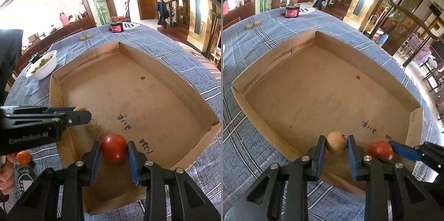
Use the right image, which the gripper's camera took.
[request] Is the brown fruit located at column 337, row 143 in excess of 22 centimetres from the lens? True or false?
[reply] false
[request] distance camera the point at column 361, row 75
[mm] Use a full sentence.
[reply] The range from the camera to the point at column 361, row 75 is 203 millimetres.
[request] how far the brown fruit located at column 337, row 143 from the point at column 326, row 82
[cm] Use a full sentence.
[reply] The vector from the brown fruit located at column 337, row 143 to the point at column 326, row 82 has a length of 10.6 centimetres.
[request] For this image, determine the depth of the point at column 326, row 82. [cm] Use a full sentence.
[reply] The point at column 326, row 82 appears at a camera distance of 17.4 centimetres.
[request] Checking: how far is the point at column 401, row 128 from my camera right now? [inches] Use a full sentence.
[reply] Measured from the camera, the point at column 401, row 128 is 7.0 inches away.
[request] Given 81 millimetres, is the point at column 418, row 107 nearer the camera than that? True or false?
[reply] false
